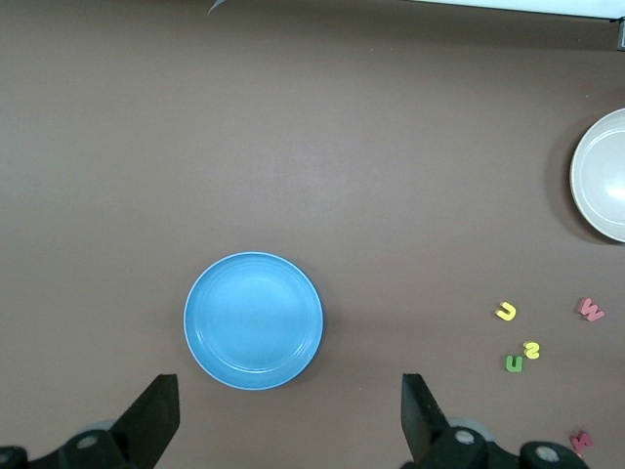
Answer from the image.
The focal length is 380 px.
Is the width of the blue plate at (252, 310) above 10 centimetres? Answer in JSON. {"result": true}
